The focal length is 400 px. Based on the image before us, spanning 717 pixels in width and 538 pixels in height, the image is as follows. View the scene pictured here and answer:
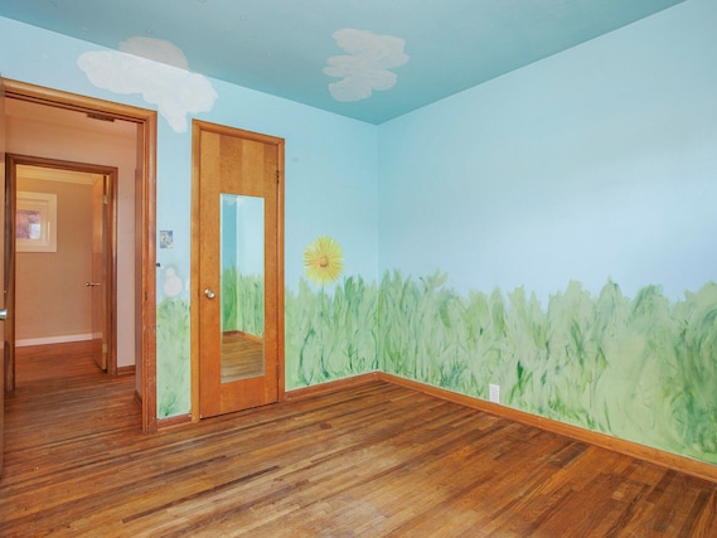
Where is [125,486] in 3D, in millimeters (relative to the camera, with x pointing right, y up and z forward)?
(-1277, -1193, 2174)

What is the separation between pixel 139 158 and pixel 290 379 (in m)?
2.27

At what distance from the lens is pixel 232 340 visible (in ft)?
10.8

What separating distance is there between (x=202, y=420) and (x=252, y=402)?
421 millimetres

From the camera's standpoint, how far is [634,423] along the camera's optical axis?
2.57 meters

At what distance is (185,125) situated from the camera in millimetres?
3039

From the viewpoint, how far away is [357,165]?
13.6 ft

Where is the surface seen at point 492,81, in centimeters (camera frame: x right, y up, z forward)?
(108, 152, 327)

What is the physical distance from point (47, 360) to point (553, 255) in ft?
18.7

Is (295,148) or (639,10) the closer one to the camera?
(639,10)

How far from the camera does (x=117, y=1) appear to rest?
7.28ft

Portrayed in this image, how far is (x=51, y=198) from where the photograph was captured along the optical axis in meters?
5.89

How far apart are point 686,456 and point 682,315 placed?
2.70 ft

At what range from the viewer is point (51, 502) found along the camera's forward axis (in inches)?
79.7

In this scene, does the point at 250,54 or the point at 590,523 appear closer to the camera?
the point at 590,523

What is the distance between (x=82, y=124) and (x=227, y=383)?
305cm

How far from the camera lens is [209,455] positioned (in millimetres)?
2543

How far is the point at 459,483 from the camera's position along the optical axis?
7.37 ft

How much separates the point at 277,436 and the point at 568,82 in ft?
10.6

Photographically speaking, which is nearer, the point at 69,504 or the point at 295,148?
the point at 69,504

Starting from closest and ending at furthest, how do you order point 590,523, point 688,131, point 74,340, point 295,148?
point 590,523, point 688,131, point 295,148, point 74,340

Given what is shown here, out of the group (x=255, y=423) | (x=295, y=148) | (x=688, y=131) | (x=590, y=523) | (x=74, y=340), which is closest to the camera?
(x=590, y=523)

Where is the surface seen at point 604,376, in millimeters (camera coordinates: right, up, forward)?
(1632, -713, 2702)
